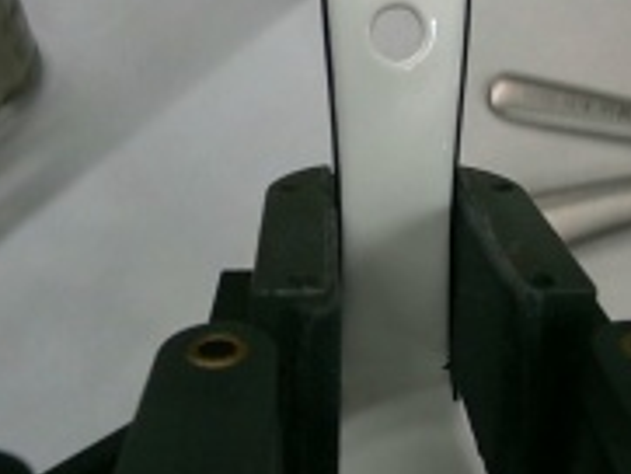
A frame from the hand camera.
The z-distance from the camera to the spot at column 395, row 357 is 3.6 inches.
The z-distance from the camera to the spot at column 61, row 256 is 7.0 inches.
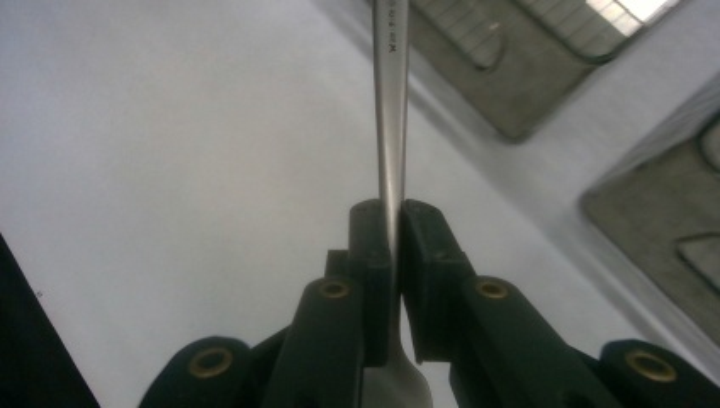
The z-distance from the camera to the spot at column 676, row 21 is 8.7 inches.
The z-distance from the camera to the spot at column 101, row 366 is 7.1 inches.
